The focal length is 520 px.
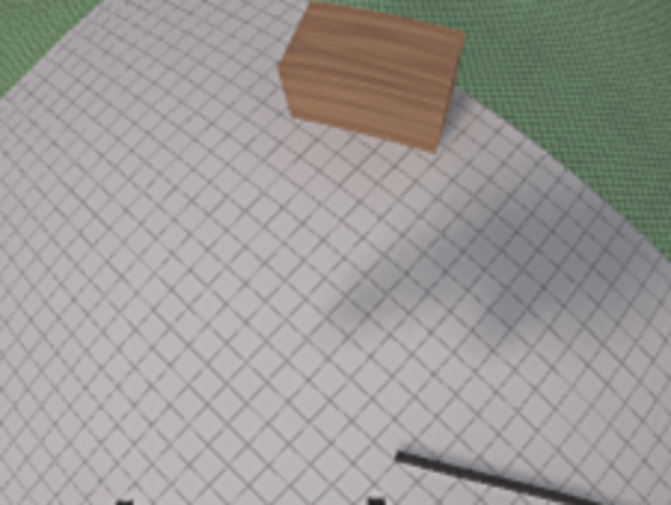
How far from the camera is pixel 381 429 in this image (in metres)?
0.230

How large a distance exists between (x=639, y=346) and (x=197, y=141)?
26.6cm

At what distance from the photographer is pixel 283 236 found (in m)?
0.265

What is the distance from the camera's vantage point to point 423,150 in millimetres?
275

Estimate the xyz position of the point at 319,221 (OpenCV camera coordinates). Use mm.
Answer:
(-8, -16, 266)

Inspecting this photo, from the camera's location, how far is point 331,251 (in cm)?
26.1

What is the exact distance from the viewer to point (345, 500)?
0.219m

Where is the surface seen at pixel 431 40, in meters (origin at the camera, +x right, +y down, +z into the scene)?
(0.050, -0.108, 0.246)

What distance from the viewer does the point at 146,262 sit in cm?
26.6

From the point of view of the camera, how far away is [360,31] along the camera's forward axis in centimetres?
25.0

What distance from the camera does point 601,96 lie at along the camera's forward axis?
102.6 centimetres

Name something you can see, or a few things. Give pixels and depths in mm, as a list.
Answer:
- block (372, 72): 241 mm
